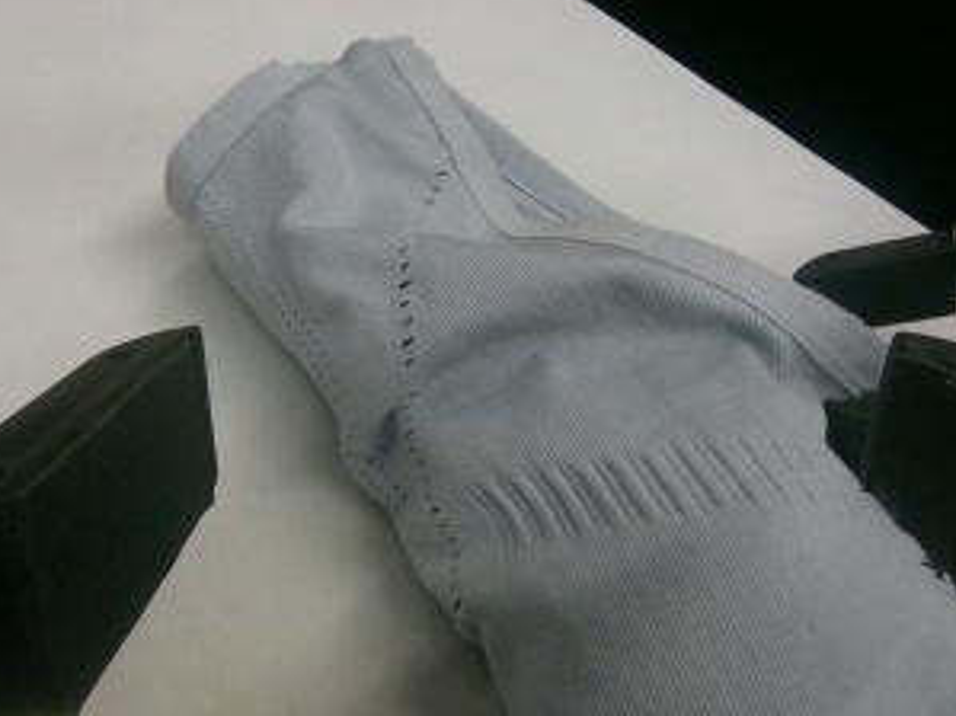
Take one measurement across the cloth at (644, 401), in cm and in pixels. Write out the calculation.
True size: about 11.2 cm
Opposite edges: (409, 558), (808, 292)
Apparent size = sqrt((808 - 409)^2 + (558 - 292)^2) = 480 px
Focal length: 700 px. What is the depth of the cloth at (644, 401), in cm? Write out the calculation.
Distance = focal length * true size / apparent size = 700 * 11.2 / 480 = 16.3 cm
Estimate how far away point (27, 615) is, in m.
0.061
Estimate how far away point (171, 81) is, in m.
0.280
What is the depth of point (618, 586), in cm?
13.0
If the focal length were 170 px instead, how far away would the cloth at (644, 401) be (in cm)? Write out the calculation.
Distance = focal length * true size / apparent size = 170 * 11.2 / 480 = 4.0 cm
